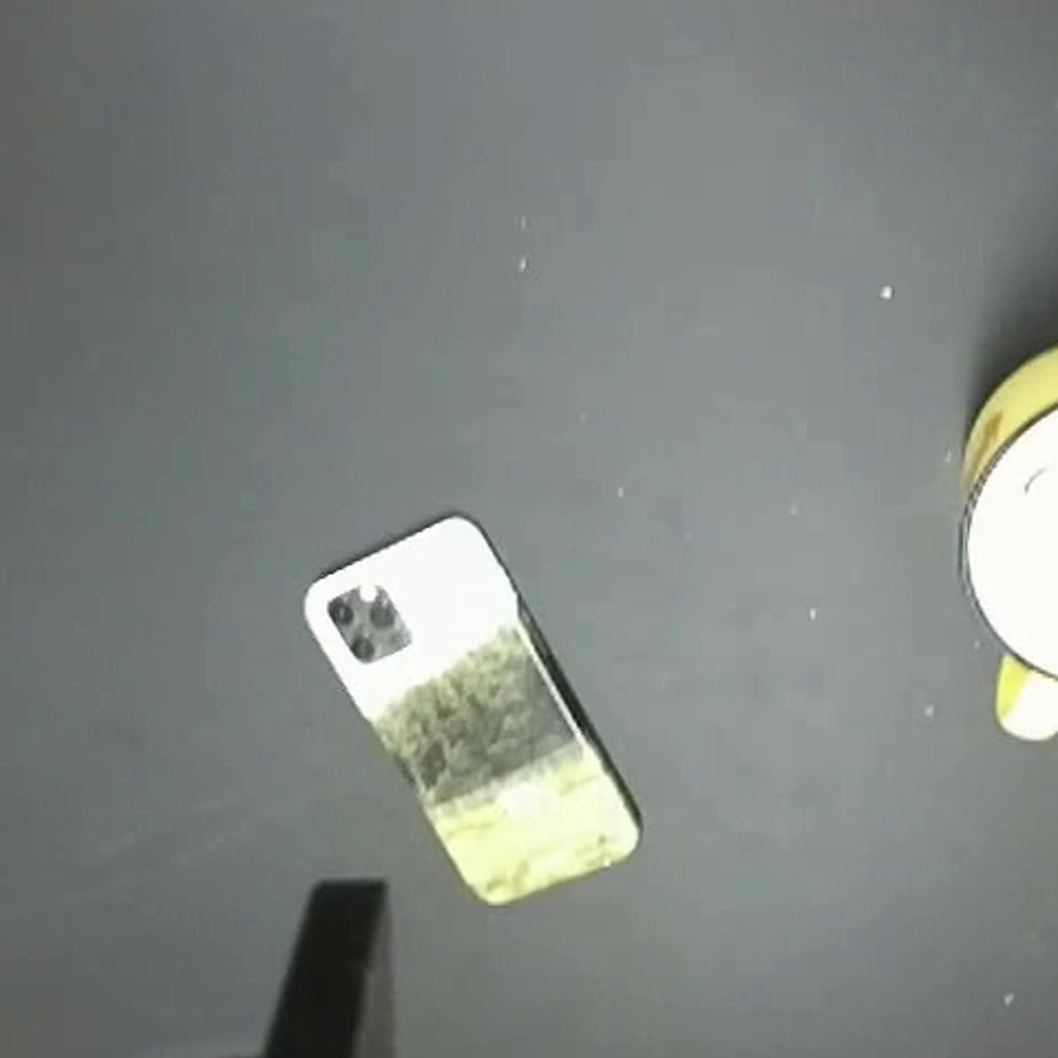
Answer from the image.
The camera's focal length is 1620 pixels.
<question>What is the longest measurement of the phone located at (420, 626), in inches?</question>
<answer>Probably 5.9 inches.</answer>
